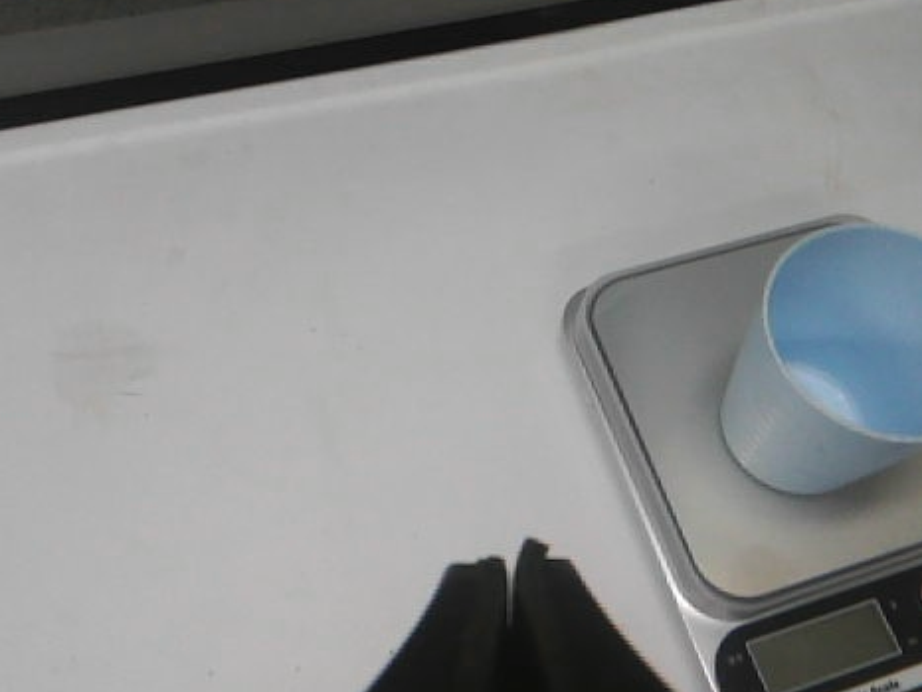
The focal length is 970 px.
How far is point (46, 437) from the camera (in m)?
0.38
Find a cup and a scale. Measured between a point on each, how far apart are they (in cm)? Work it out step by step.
Cup: at (873, 354), depth ≈ 34.4 cm
Scale: at (865, 604), depth ≈ 36.1 cm
Offset in the image plane ≈ 9.1 cm
Depth offset = 36.1 − 34.4 = 1.7 cm
Total distance = √(offset in the image plane² + depth offset²) = √(9.1² + 1.7²) = 9.3 cm
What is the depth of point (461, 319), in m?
0.42
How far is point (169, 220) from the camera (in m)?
0.43
